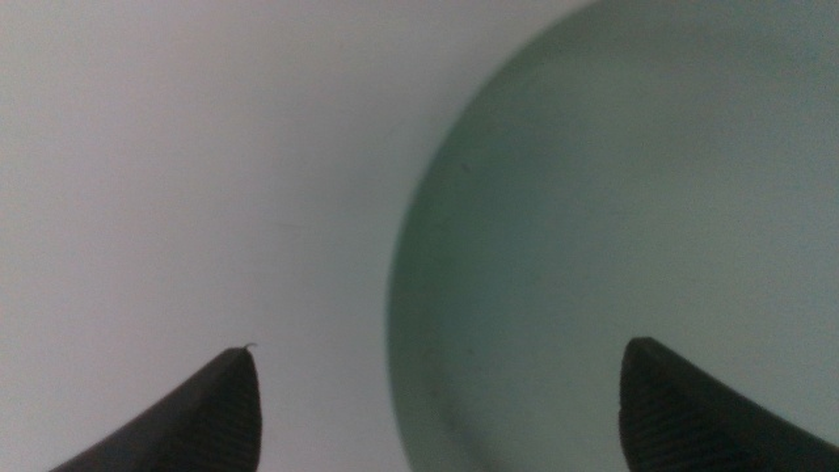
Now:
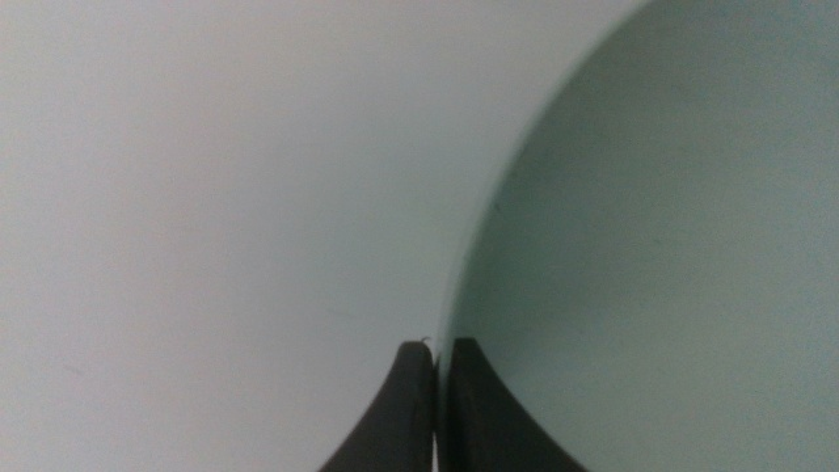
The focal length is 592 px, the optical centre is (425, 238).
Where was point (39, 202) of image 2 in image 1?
[131, 180]
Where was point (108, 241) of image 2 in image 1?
[213, 229]
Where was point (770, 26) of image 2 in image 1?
out of view
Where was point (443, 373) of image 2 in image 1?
on the gripper
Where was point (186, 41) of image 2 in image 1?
out of view
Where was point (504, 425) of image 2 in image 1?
on the gripper
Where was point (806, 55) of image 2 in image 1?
out of view
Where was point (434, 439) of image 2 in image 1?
on the gripper
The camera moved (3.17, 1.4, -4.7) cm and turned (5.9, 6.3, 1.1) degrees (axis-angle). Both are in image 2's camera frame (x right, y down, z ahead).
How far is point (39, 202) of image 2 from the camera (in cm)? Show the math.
Same point in image 1: (131, 180)
Lens distortion: small
With the camera's turn undone = (131, 180) rotated by (-5.9, -6.3, -1.1) degrees = (46, 246)
Disparity in y = 246 − 202 = 44 px
Pixels from centre = 246 − 238 = 8 px
Depth = (focal length × move down − pixels from centre × move ahead) ÷ disparity = (592 × 1.4 − 8 × (-4.7)) ÷ 44 = (828.8 − (-37.6)) ÷ 44 = 866.4 ÷ 44 = 19.7 cm
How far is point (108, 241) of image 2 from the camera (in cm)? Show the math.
Same point in image 1: (213, 229)
Lens distortion: small
With the camera's turn undone = (213, 229) rotated by (-5.9, -6.3, -1.1) degrees = (136, 296)
Disparity in y = 296 − 241 = 55 px
Pixels from centre = 296 − 238 = 58 px
Depth = (focal length × move down − pixels from centre × move ahead) ÷ disparity = (592 × 1.4 − 58 × (-4.7)) ÷ 55 = (828.8 − (-272.6)) ÷ 55 = 1101.4 ÷ 55 = 20.0 cm
